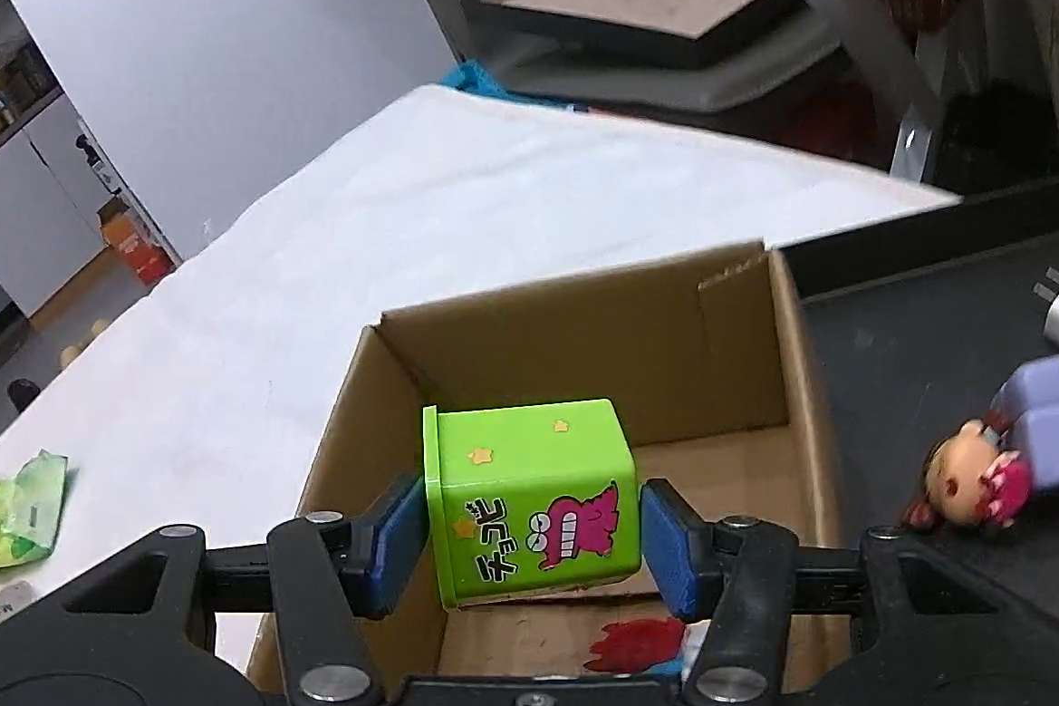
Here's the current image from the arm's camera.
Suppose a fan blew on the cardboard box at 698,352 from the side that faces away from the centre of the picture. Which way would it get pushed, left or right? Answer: Left.
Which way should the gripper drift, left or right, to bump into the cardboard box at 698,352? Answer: Right.
